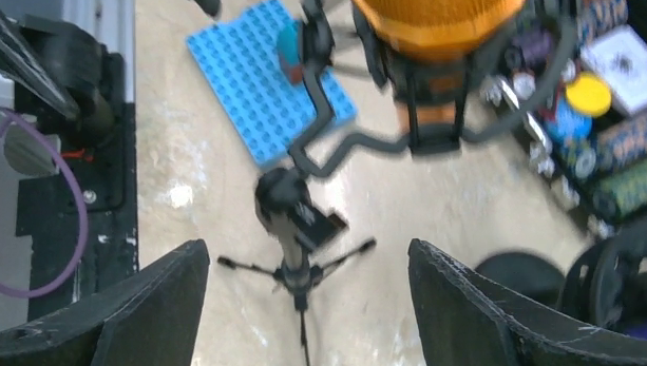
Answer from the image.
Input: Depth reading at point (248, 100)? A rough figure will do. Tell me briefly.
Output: Measured from the camera, point (248, 100) is 52 centimetres away.
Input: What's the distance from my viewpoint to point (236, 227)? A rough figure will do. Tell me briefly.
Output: Point (236, 227) has a depth from the camera of 49 centimetres.
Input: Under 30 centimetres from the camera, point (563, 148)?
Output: no
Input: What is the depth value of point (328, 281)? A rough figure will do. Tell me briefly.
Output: The camera depth at point (328, 281) is 47 centimetres.
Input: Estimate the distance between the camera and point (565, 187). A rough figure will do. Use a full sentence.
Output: From where the picture was taken, point (565, 187) is about 47 centimetres away.
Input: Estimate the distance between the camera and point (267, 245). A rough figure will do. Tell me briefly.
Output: The picture puts point (267, 245) at a depth of 48 centimetres.
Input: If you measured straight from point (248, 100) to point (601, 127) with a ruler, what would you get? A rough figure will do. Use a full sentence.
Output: Measured point to point, point (248, 100) and point (601, 127) are 39 centimetres apart.
